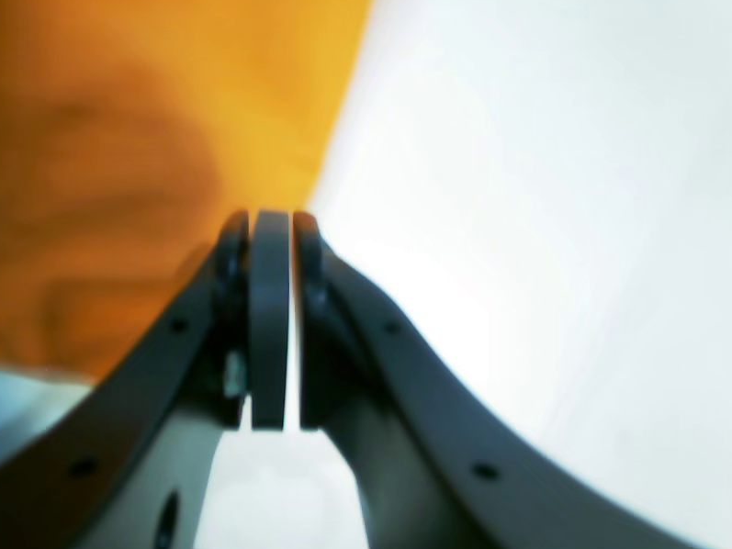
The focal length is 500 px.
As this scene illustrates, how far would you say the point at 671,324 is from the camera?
25.3 centimetres

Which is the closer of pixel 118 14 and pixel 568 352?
pixel 118 14

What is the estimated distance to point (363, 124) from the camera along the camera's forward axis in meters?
0.200

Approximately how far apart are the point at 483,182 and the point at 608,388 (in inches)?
4.52

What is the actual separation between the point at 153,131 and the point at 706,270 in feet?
0.797

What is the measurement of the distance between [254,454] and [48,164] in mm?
141

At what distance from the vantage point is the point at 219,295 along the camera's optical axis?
88mm

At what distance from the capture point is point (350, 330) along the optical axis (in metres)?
0.085

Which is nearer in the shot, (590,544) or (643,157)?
(590,544)

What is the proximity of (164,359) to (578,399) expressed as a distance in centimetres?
22.1

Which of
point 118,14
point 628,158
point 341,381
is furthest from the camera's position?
point 628,158

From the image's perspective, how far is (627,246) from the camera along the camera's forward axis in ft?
0.786

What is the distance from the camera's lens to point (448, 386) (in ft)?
0.238

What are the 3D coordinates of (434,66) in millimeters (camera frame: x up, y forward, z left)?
(80, 204, -25)

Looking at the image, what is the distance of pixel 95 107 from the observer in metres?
0.152

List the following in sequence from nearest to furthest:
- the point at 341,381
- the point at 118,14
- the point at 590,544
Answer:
1. the point at 590,544
2. the point at 341,381
3. the point at 118,14

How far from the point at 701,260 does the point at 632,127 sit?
7.0 centimetres

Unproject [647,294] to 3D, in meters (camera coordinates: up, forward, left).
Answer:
(-0.009, 0.247, -0.122)

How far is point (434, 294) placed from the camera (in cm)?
22.0

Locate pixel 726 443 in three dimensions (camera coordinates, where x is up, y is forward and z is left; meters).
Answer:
(-0.084, 0.274, -0.174)

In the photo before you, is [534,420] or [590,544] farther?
[534,420]

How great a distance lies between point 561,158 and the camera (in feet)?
0.735

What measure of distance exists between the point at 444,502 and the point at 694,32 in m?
0.245
